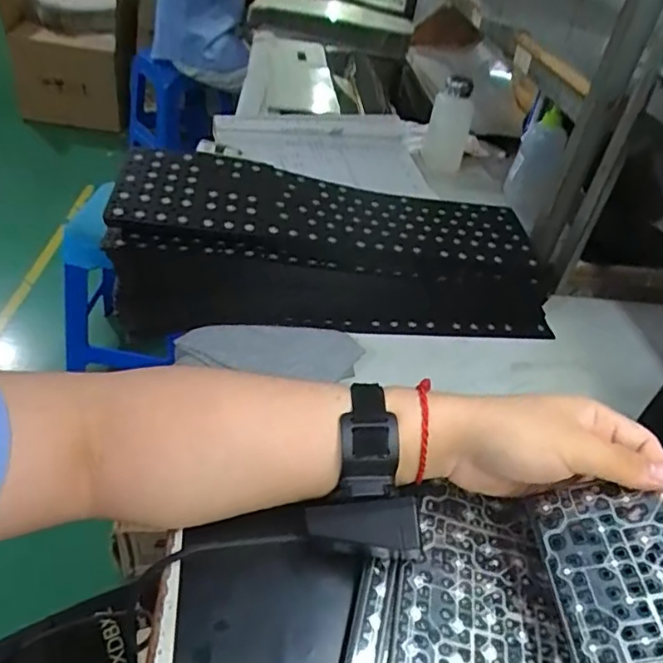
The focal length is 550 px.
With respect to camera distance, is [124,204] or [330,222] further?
[330,222]

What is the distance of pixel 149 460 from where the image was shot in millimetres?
339

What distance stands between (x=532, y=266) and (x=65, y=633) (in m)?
0.582

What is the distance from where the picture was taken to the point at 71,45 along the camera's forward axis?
5.935 ft

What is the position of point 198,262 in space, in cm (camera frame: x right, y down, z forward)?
(-13.0, -6.7, 53.9)

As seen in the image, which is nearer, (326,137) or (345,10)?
(326,137)

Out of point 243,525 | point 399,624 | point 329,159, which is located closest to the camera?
point 399,624

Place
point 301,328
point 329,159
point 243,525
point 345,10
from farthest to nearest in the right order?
point 345,10 → point 329,159 → point 301,328 → point 243,525

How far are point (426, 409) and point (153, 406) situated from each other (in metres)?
0.172

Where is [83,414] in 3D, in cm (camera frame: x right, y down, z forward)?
(-14.8, 4.9, 33.0)

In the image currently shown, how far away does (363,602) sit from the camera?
1.079 feet

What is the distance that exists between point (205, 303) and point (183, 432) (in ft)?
0.721

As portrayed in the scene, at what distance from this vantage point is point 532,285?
0.585 m

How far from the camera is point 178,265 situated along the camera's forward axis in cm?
54.1

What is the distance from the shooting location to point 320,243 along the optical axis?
0.555m

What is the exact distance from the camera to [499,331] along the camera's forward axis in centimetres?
58.7

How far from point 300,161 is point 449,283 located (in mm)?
401

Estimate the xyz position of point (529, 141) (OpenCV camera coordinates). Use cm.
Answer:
(29.3, -28.1, 81.6)

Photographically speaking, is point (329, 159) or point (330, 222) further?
point (329, 159)

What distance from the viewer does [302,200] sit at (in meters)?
0.590

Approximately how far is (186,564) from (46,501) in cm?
9.7

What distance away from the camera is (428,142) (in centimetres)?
92.3

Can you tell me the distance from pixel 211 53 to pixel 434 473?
2.249 meters
